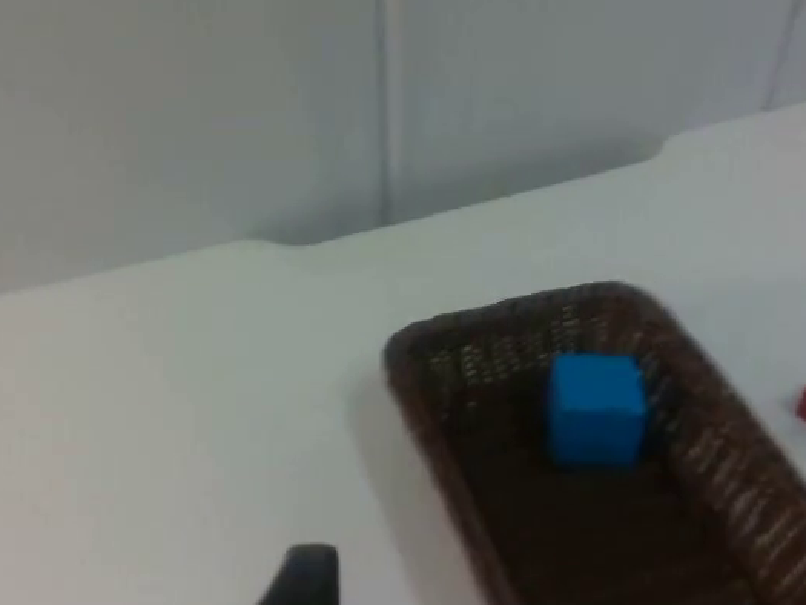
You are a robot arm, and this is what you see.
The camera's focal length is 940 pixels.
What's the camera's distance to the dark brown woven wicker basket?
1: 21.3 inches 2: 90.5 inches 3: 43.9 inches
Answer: 1
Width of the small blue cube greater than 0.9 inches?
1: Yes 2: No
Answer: 1
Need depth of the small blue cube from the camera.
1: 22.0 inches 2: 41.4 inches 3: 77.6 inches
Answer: 1
